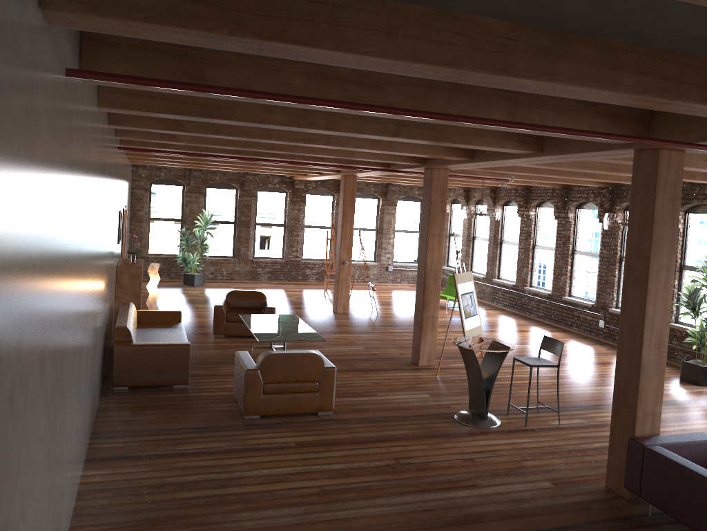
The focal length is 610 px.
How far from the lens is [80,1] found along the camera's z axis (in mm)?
2411

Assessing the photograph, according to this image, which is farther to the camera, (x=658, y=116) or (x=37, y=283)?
(x=658, y=116)

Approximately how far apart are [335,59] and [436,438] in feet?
15.9

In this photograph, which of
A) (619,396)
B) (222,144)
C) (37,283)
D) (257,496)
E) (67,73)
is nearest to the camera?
(37,283)

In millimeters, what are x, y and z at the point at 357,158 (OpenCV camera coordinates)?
(56, -1156, 9020)

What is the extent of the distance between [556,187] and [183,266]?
10.2 meters

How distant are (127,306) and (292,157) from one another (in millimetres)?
3492

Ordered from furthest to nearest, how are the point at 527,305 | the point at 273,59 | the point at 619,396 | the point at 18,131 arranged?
the point at 527,305 → the point at 619,396 → the point at 273,59 → the point at 18,131

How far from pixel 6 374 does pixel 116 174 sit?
23.1ft

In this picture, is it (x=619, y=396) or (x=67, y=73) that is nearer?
(x=67, y=73)

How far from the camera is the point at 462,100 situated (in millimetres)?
4590

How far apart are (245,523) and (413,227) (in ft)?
50.8

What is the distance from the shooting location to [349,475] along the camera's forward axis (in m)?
5.54

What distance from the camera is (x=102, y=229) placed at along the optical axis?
641 cm

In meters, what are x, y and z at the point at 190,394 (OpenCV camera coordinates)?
(-2.00, 1.93, 7.50)

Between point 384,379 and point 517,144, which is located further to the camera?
point 384,379

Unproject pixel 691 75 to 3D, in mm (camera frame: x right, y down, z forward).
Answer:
(1883, -899, 3408)

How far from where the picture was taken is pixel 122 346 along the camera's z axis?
7440mm

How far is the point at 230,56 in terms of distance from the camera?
403 cm

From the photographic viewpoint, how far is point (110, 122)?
21.4ft

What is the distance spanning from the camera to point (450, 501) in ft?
16.9

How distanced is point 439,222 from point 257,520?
18.9 ft

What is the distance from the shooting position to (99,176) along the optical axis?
18.6ft
